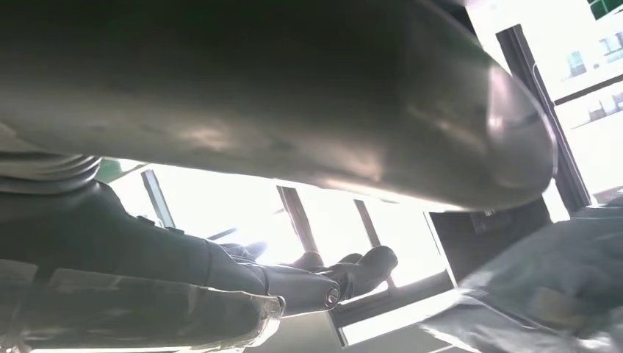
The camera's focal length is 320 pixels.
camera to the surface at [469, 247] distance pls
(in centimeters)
38.1 centimeters
